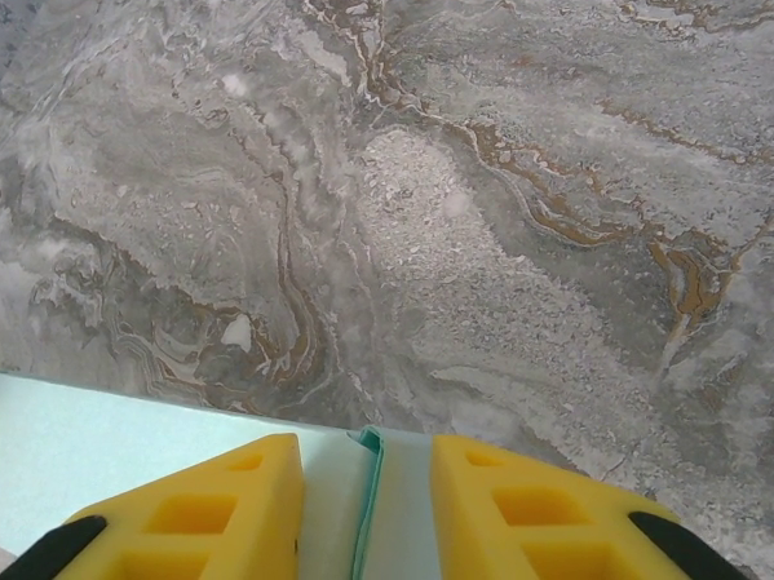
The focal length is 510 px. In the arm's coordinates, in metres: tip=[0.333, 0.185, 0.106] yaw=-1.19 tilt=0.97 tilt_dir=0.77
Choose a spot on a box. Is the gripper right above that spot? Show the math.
Box: at (102, 457)
Going straight down, the gripper lands at: (368, 461)
Error right in the image: about -0.077 m
Error up in the image: about 0.004 m
Image right, in the arm's axes = (cos(yaw), sin(yaw)) = (cos(-1.19), sin(-1.19)) = (0.372, -0.928)
Image up, in the arm's axes = (-sin(yaw), cos(yaw)) = (0.928, 0.372)
Move = error right * image right + error up * image up = -0.077 * (0.372, -0.928) + 0.004 * (0.928, 0.372) = (-0.025, 0.073) m
Goal = tip + move = (0.333, 0.185) + (-0.025, 0.073) = (0.308, 0.258) m
Distance to move = sqrt((-0.025)^2 + 0.073^2) = 0.077 m
Lined up (within 0.02 m)? 0.077 >= 0.02, so no
